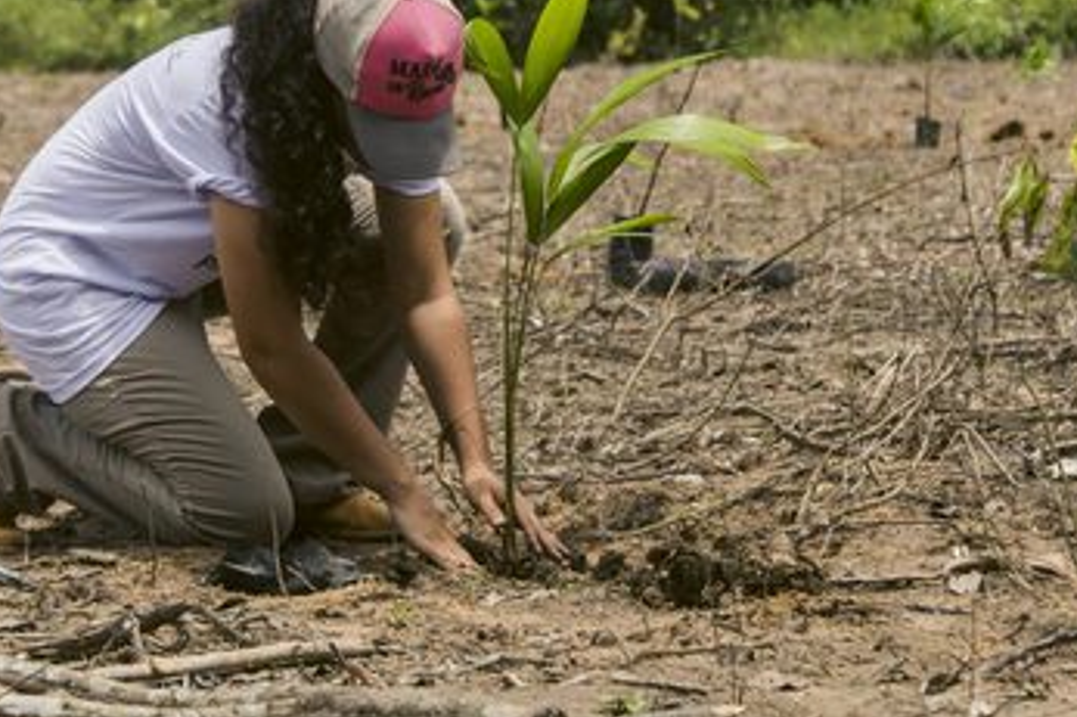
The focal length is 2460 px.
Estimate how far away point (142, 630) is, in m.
2.93
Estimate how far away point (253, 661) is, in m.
2.80
